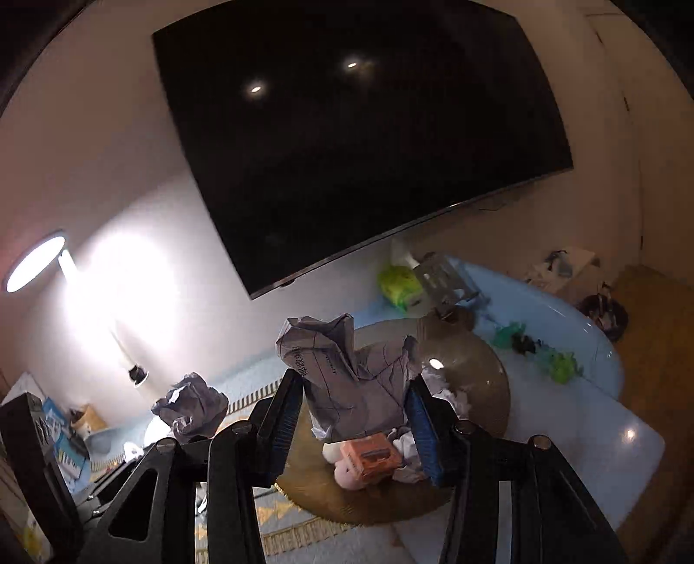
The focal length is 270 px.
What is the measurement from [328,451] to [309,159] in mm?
376

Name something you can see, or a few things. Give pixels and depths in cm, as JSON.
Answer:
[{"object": "basket", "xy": [473, 369], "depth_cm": 26.5}]

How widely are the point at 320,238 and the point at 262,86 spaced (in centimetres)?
25.9

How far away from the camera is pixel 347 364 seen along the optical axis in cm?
11.3

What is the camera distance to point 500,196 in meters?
0.57

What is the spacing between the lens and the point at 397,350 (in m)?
0.11

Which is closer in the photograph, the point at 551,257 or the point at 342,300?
the point at 342,300

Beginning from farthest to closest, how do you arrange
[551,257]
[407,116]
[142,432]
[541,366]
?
1. [551,257]
2. [142,432]
3. [407,116]
4. [541,366]

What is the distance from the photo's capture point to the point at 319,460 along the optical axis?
268mm

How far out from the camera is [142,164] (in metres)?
0.31

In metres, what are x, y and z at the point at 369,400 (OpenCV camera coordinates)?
(0.008, 0.040, 0.111)

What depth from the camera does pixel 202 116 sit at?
0.865 ft

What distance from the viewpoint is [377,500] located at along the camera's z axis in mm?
204

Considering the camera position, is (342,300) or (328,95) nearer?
(328,95)

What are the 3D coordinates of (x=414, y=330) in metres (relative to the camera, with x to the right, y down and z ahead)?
(0.084, 0.030, 0.342)

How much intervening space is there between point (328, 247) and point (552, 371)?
357 millimetres

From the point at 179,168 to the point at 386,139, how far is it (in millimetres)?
353

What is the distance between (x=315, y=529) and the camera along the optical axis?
20.9 centimetres
